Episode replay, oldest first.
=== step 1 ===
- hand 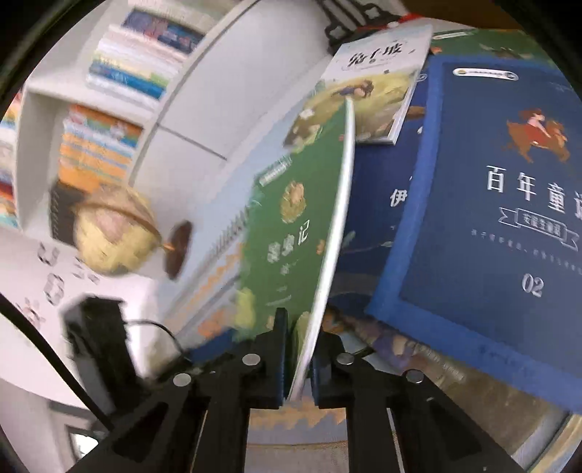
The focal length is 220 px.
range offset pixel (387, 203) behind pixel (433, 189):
0.029 meters
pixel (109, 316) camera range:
0.145 meters
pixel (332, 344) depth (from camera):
0.095 meters
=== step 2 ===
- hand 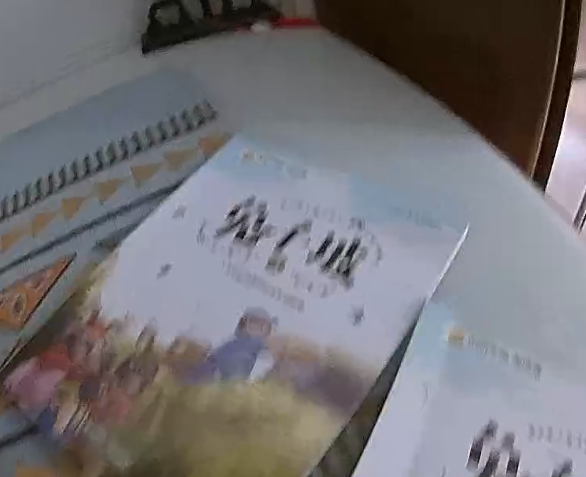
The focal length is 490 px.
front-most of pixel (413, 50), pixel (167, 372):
pixel (167, 372)
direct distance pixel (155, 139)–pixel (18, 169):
0.126 meters
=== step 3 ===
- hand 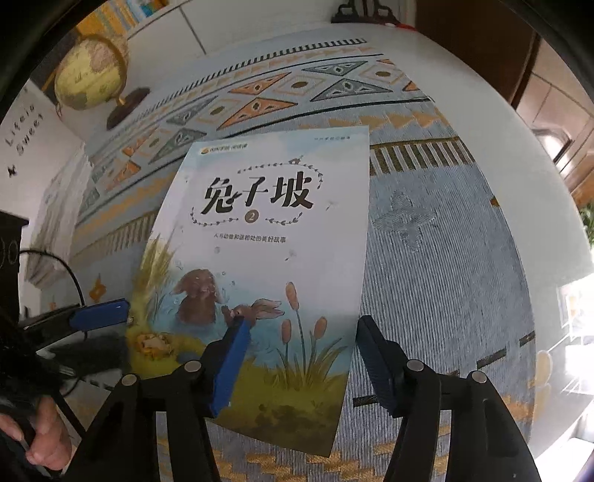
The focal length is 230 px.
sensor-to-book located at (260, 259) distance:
0.141 meters
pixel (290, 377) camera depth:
0.116 meters
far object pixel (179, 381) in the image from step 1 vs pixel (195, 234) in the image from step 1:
pixel (195, 234) in the image from step 1
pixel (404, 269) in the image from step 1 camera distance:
0.110 meters
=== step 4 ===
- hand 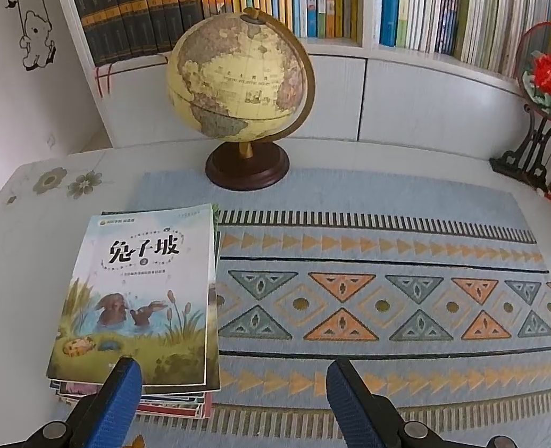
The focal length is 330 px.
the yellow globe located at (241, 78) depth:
0.352 meters
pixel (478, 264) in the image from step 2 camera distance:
0.253 meters
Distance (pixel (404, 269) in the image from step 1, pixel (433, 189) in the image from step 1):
0.049 meters
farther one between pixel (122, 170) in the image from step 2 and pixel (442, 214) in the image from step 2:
pixel (122, 170) in the image from step 2
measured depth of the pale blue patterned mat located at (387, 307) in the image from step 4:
0.368 meters
